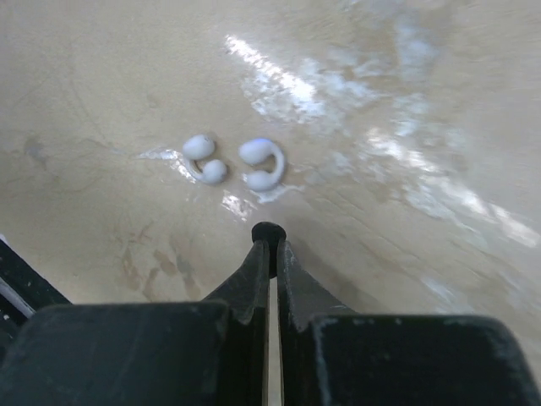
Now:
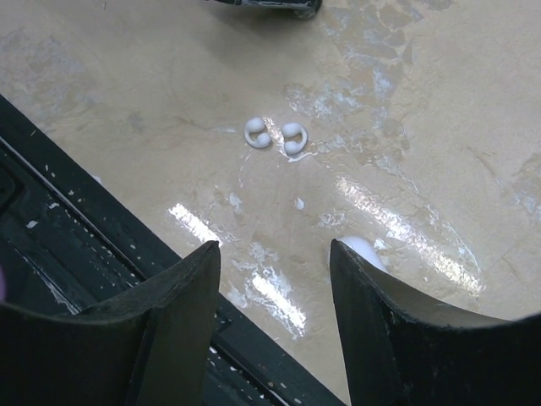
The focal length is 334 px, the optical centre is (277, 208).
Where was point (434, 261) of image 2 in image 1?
hidden
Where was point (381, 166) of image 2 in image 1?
[416, 203]
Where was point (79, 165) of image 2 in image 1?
out of view
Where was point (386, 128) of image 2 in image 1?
[423, 134]
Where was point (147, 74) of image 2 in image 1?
[39, 74]
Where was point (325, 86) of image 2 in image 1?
[311, 65]
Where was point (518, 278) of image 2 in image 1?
out of view
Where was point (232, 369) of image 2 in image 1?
out of view
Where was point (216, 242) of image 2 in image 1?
moved
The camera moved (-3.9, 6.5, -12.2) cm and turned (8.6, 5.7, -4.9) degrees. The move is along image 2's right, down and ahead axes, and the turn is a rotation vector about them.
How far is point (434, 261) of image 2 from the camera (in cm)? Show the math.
In image 1: hidden, so can't triangulate
Depth by eye ≈ 27.7 cm
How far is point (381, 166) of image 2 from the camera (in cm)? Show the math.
In image 1: (416, 203)
Lens distortion: small
Without the rotation = (416, 203) rotated by (-8.6, -5.7, 4.9) degrees = (378, 263)
Parallax in y = 263 - 166 = 97 px
Pixels from centre = 263 - 208 = 55 px
Depth = (focal length · move down - pixels from centre · move ahead) / parallax = (334 · 6.5 - 55 · (-12.2)) / 97 = (2171 - (-671)) / 97 = 2842 / 97 = 29.3 cm
